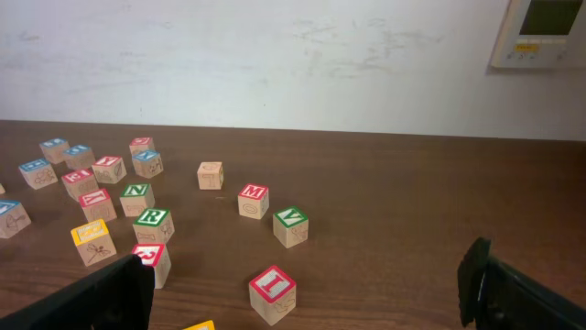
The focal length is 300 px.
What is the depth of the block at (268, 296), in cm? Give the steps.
Real size ≈ 4.4 cm
Edge pixels: (254, 309), (291, 278)
Size in the image = √((291 - 254)² + (309 - 278)²) = 48 px
Distance from the camera = focal length × real size / size in the image = 300 × 4.4 / 48 = 27.5 cm
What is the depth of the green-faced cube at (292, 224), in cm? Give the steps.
Real size ≈ 4.4 cm
Edge pixels: (274, 233), (308, 218)
Size in the image = √((308 - 274)² + (233 - 218)²) = 37 px
Distance from the camera = focal length × real size / size in the image = 300 × 4.4 / 37 = 35.7 cm
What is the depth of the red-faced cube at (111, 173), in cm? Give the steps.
Real size ≈ 4.3 cm
Edge pixels: (104, 156), (115, 183)
Size in the image = √((115 - 104)² + (183 - 156)²) = 29 px
Distance from the camera = focal length × real size / size in the image = 300 × 4.3 / 29 = 44.5 cm
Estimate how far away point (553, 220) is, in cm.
38.4
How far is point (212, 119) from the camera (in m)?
0.63
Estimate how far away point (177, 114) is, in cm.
62.7
